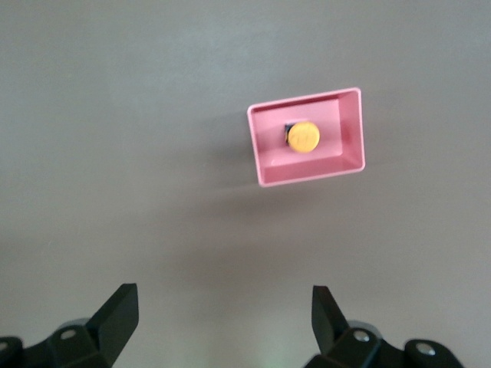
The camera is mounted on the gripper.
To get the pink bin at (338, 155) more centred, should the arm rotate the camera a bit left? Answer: no
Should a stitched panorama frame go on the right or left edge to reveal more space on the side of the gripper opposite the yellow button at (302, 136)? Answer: left
